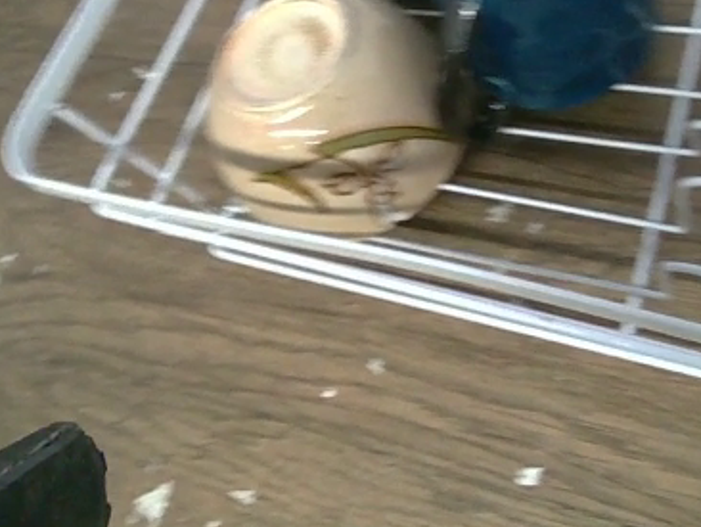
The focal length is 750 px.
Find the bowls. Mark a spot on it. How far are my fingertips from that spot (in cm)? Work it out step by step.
Where the fingertips would meet: at (453, 473), depth ≈ 9.5 cm
Bowls: at (334, 108), depth ≈ 28.3 cm
Ahead = object depth - fingertip depth = 28.3 - 9.5 = 18.8 cm
Right of the fingertips ≈ -4.2 cm
Down from the fingertips ≈ -7.0 cm
Distance = √(ahead² + right² + down²) = √(18.8² + (-4.2)² + (-7.0)²) = 20.5 cm
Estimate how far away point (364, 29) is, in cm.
29.5
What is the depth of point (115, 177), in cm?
40.0
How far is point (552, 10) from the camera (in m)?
0.27
